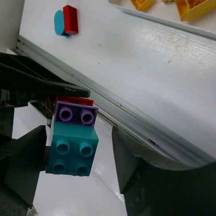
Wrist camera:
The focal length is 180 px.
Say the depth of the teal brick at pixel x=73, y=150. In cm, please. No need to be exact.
12
